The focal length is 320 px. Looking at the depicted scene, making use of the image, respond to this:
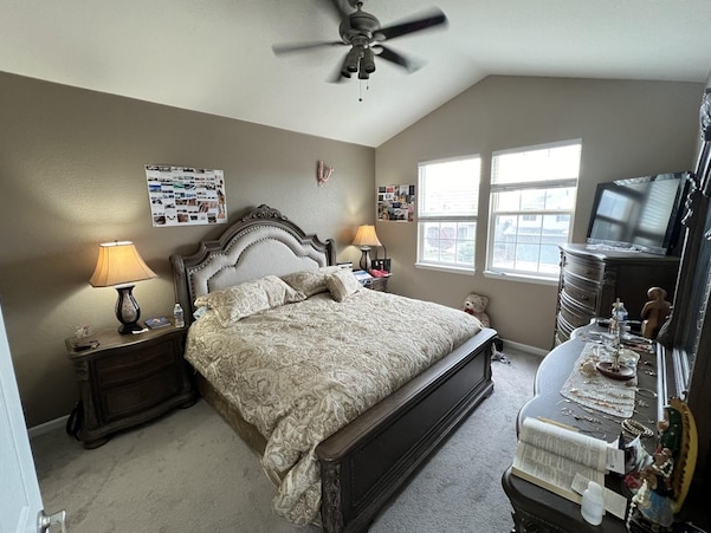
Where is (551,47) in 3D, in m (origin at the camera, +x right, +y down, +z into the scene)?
(1.52, -1.70, 2.43)

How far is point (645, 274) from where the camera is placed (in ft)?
7.15

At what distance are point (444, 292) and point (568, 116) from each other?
93.1 inches

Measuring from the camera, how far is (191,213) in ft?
10.0

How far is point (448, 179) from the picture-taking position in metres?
4.10

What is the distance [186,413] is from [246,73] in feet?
9.58

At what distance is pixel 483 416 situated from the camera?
2.52m

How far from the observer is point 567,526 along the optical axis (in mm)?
843

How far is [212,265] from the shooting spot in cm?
309

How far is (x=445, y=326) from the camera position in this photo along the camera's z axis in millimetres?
2455

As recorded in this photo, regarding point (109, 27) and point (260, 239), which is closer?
point (109, 27)

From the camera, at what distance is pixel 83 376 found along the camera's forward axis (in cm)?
221

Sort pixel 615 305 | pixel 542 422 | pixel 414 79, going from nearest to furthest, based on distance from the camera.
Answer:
pixel 542 422, pixel 615 305, pixel 414 79

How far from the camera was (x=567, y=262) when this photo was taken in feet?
9.20

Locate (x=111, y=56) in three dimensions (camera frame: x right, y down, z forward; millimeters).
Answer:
(-1699, -1471, 2198)

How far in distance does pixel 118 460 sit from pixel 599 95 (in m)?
4.85

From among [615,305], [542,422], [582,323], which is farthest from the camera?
[582,323]

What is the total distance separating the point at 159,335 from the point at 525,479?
8.53ft

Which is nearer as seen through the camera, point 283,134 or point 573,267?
point 573,267

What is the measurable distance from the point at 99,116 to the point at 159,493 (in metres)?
2.74

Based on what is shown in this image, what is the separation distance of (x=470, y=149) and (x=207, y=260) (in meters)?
3.20

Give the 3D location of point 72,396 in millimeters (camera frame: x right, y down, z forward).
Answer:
(-2284, 1050, 2565)
